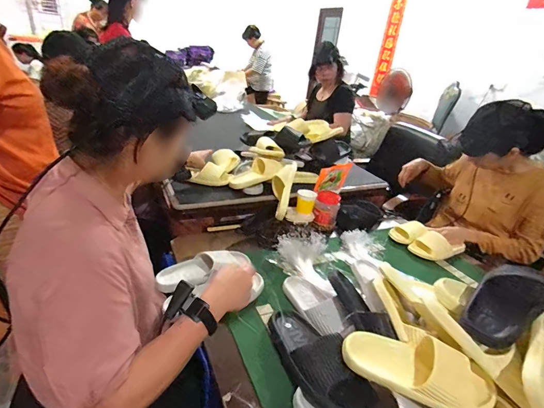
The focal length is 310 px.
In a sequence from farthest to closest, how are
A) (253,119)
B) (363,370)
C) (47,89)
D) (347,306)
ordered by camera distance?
(253,119)
(347,306)
(363,370)
(47,89)

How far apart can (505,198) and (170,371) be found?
1148 millimetres

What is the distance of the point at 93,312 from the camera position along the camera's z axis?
44.9 cm

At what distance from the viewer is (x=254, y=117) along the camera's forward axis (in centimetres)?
194.5

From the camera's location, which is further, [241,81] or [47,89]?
[241,81]

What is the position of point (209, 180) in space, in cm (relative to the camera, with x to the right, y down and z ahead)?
(-22.8, -8.5, 113.4)

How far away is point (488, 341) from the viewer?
1.798 ft

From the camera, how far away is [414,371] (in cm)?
56.2

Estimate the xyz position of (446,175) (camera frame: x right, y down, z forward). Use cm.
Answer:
(75.0, -12.5, 136.8)

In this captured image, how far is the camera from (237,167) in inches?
47.83

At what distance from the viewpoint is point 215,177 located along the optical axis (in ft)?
3.758

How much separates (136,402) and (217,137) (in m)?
1.563

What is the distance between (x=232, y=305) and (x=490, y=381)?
1.490 ft

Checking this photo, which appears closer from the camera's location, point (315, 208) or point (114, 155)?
point (114, 155)

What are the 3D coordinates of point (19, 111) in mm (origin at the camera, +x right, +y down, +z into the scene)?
(-561, -207, 677)

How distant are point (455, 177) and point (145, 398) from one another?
1347mm

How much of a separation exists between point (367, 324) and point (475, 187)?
2.580ft

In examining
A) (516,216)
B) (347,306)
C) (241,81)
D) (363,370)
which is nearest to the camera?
(363,370)

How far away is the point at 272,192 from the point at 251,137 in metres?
0.272

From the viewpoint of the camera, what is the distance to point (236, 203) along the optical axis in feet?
3.548

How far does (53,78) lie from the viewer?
1.524 ft

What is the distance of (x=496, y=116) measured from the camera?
1.009 meters

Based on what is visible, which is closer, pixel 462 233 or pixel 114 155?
pixel 114 155
